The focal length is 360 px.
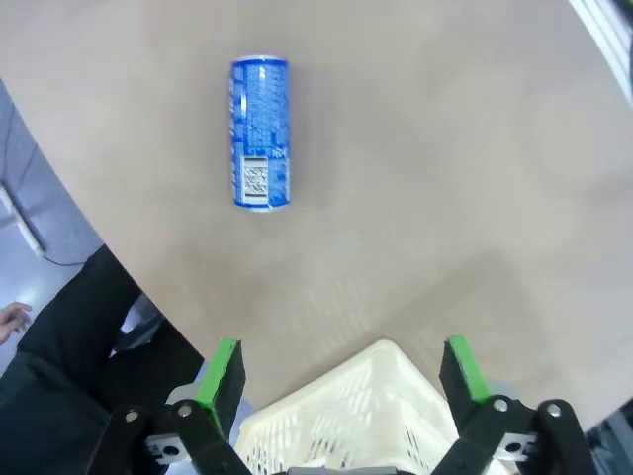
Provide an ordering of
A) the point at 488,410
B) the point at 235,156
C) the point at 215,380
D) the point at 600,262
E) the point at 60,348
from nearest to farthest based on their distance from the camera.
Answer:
the point at 488,410, the point at 215,380, the point at 235,156, the point at 600,262, the point at 60,348

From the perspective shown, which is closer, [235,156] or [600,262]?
[235,156]

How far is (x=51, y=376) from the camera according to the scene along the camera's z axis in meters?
0.509

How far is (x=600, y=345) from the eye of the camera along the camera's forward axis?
0.361 m

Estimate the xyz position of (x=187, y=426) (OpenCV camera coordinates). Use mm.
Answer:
(-35, 50, 85)

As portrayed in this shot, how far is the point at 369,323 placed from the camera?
385mm

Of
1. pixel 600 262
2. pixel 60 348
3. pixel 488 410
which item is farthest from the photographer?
pixel 60 348

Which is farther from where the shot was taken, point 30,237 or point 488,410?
point 30,237

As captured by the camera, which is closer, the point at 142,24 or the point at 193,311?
the point at 142,24

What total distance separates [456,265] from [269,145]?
221 millimetres

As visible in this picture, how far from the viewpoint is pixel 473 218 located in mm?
335

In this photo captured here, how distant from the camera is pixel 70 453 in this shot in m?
0.440

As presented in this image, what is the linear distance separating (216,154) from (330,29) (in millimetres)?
167

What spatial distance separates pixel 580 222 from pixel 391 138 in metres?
0.232

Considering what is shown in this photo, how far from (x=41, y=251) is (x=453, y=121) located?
6.281 ft

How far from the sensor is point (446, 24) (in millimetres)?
277

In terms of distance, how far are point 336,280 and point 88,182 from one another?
1.044 ft

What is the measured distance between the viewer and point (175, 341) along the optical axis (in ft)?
2.878

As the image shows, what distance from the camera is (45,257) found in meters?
1.483

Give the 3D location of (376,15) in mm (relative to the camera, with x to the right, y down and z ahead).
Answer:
(56, -212, 284)

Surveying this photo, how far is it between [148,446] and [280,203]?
24.7 cm

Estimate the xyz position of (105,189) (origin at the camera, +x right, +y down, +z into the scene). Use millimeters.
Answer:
(-249, -64, 372)

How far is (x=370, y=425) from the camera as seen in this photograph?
0.299 meters
